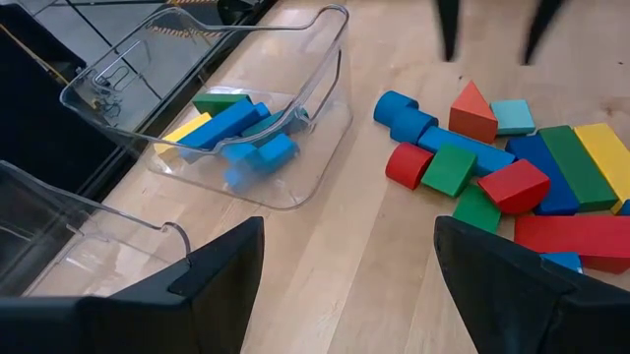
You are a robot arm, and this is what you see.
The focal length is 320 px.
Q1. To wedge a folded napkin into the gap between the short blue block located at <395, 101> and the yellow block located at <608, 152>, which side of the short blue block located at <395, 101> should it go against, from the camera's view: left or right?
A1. Right.

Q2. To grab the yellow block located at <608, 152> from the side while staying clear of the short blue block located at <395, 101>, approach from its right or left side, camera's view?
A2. Right.

